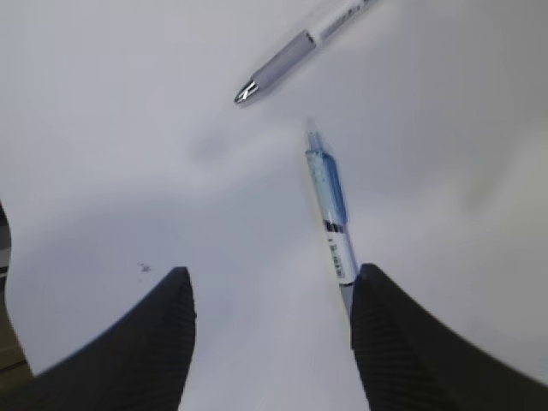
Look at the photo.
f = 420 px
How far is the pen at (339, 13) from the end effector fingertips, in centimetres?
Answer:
My estimate: 17.1 centimetres.
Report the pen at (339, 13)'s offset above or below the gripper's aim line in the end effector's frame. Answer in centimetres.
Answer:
Shift 6.5 centimetres up.
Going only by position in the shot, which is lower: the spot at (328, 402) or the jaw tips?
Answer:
In the shot, the spot at (328, 402) appears lower than the jaw tips.
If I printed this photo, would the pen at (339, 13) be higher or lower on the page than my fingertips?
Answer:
The pen at (339, 13) is higher in the photo.
